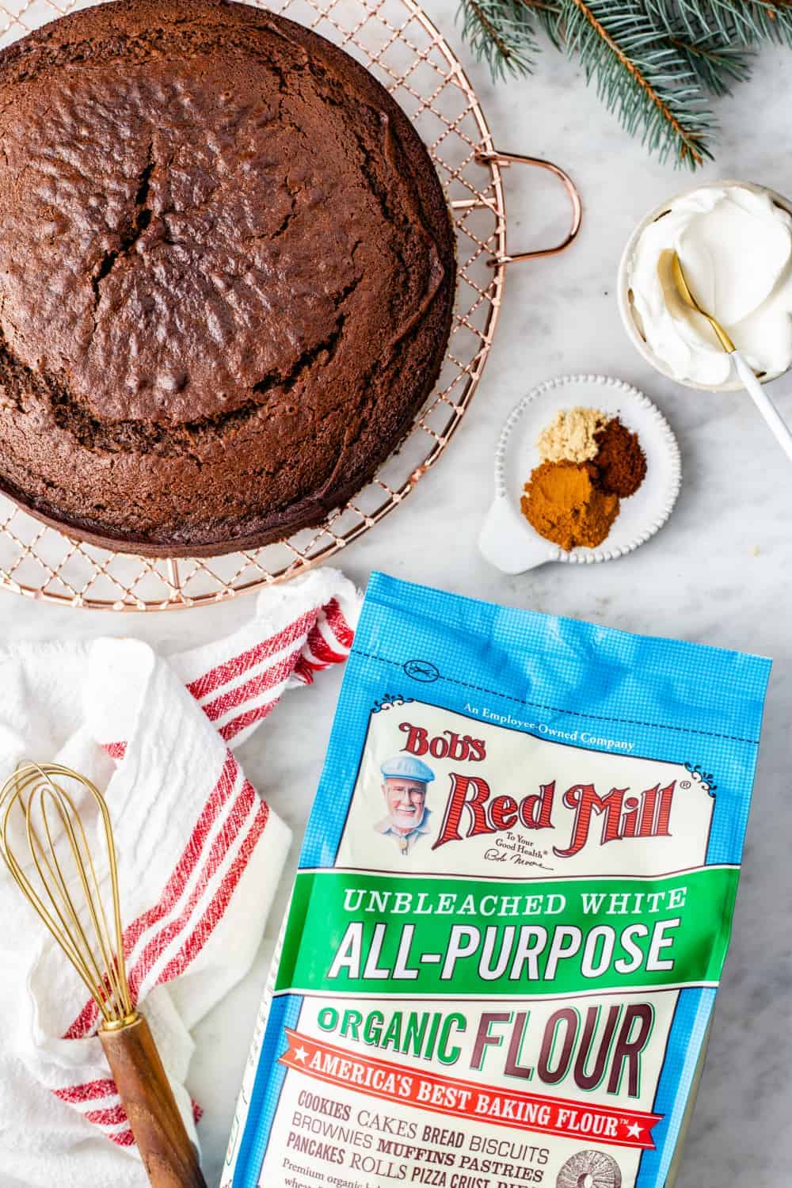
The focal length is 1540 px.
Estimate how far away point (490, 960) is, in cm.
61.2
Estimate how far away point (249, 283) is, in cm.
57.2
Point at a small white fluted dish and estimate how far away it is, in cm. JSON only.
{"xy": [523, 456], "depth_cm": 67.1}
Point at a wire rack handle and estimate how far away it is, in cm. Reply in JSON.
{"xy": [568, 187], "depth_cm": 68.0}
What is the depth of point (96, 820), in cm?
67.3
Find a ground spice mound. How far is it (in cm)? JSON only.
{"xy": [569, 505], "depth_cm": 65.5}
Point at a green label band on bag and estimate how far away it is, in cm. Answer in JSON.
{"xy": [504, 934], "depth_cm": 61.3}
